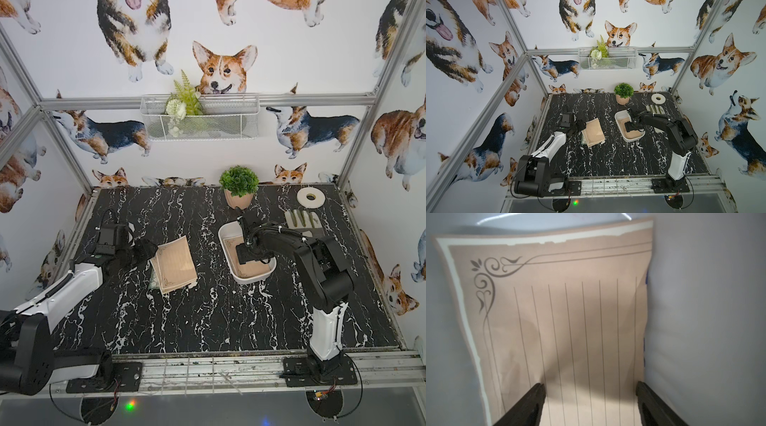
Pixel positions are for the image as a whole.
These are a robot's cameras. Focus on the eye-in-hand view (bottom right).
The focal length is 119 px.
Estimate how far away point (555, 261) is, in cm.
8.0
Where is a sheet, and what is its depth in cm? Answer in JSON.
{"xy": [573, 314], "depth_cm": 8.9}
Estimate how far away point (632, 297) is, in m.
0.088
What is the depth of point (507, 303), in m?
0.087
